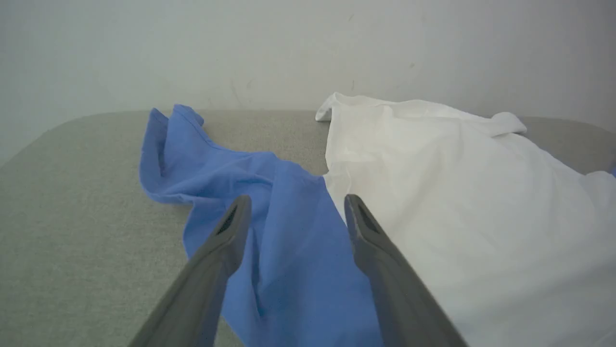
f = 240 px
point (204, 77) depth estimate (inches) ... 19.8
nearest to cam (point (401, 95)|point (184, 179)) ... point (184, 179)
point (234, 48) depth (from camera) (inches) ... 18.5
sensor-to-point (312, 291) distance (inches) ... 5.8
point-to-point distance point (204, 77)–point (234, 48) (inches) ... 3.6
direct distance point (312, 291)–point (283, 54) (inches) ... 18.2
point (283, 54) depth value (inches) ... 19.2
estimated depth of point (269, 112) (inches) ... 14.9
